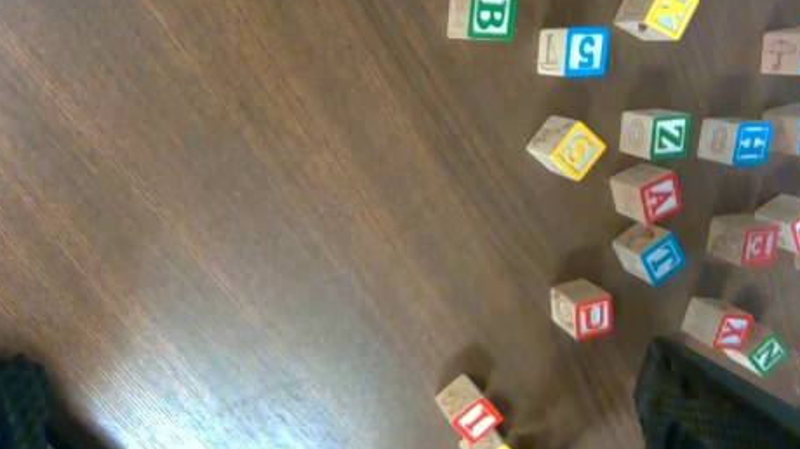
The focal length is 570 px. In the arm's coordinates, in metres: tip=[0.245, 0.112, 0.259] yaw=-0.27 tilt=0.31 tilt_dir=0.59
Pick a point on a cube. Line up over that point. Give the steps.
Cube: pixel (661, 2)
Going straight down, the gripper lands at: (235, 142)
Gap right in the picture ≈ 0.271 m
Gap up in the picture ≈ 0.090 m
Picture right, in the arm's axes = (cos(yaw), sin(yaw)) = (cos(-0.27), sin(-0.27)) = (0.964, -0.267)
Picture up, in the arm's axes = (-sin(yaw), cos(yaw)) = (0.267, 0.964)
Move = gap right × picture right + gap up × picture up = 0.271 × (0.964, -0.267) + 0.090 × (0.267, 0.964) = (0.285, 0.014) m
Goal = tip + move = (0.245, 0.112) + (0.285, 0.014) = (0.530, 0.126) m
Length of the move = √(0.285² + 0.014²) = 0.285 m
Lined up before the move (within 0.02 m)? 0.285 ≥ 0.02, so no
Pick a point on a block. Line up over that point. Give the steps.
Block: pixel (564, 147)
Going straight down, the gripper lands at: (235, 142)
Gap right in the picture ≈ 0.212 m
Gap up in the picture ≈ -0.004 m
Picture right, in the arm's axes = (cos(yaw), sin(yaw)) = (cos(-0.27), sin(-0.27)) = (0.964, -0.267)
Picture up, in the arm's axes = (-sin(yaw), cos(yaw)) = (0.267, 0.964)
Move = gap right × picture right + gap up × picture up = 0.212 × (0.964, -0.267) + (-0.004) × (0.267, 0.964) = (0.203, -0.060) m
Goal = tip + move = (0.245, 0.112) + (0.203, -0.060) = (0.448, 0.052) m
Length of the move = √(0.203² + (-0.060)²) = 0.212 m
Lined up before the move (within 0.02 m)? 0.212 ≥ 0.02, so no
